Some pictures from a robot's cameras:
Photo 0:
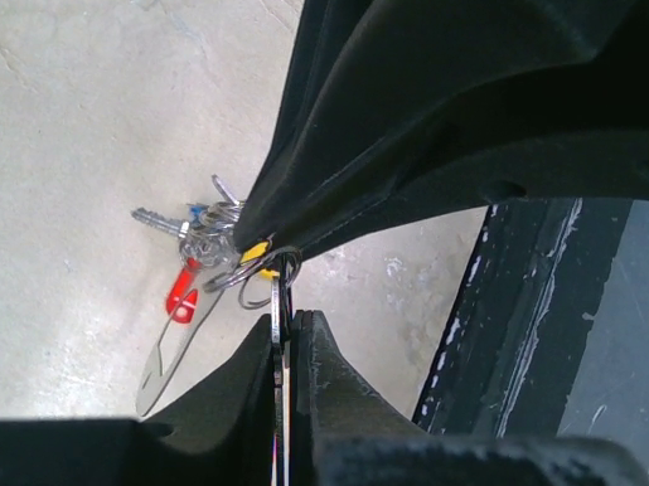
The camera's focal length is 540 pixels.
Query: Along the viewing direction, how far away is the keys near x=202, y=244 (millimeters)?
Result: Approx. 320 mm
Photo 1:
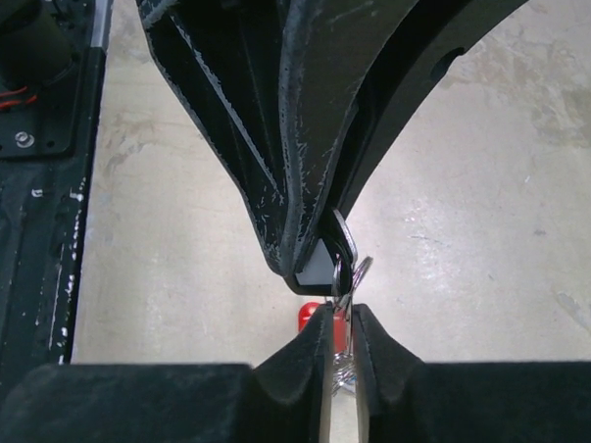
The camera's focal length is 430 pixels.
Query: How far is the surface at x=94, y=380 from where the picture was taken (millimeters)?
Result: Approx. 35 mm
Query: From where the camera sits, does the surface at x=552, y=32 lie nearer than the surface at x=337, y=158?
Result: No
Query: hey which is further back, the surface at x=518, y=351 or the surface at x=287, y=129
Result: The surface at x=518, y=351
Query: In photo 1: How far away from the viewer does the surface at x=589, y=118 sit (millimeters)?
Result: Approx. 387 mm
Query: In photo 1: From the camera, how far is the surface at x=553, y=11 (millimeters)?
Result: Approx. 456 mm
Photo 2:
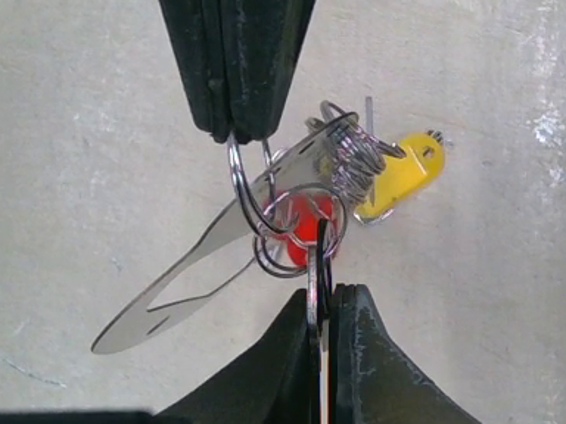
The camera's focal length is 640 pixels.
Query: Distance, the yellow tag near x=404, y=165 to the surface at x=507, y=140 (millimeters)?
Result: Approx. 49 mm
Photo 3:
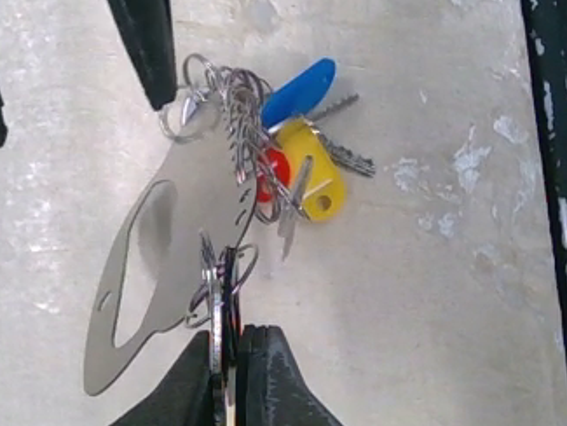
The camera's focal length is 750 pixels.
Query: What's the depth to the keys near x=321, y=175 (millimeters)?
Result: Approx. 292 mm
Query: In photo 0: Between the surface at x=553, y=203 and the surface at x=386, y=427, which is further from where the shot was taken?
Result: The surface at x=553, y=203
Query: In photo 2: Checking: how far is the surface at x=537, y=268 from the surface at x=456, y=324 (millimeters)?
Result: Approx. 44 mm
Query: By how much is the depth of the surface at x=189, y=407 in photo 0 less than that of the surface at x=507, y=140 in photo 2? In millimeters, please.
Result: 190 mm
